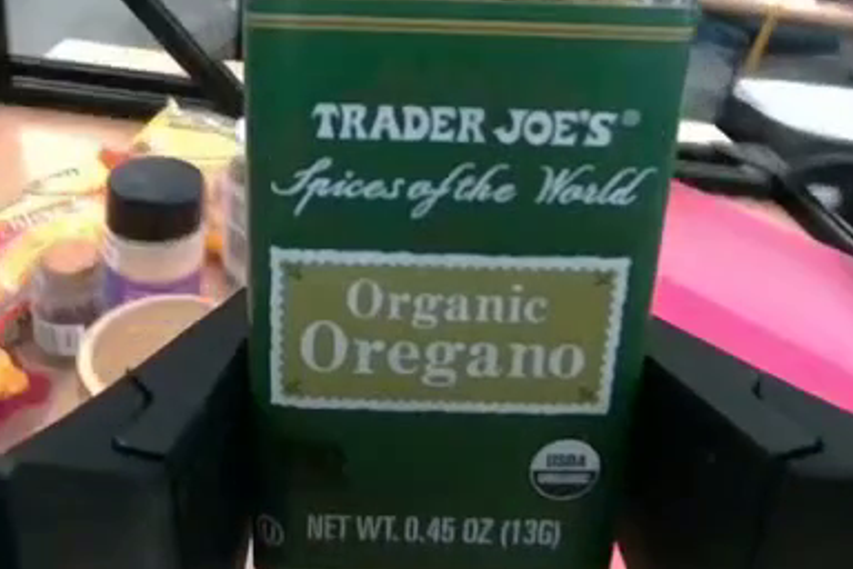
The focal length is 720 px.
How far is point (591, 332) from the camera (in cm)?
7.1
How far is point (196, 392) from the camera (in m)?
0.070
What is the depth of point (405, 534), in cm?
7.6
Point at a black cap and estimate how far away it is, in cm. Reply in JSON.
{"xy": [156, 183], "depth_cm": 32.5}
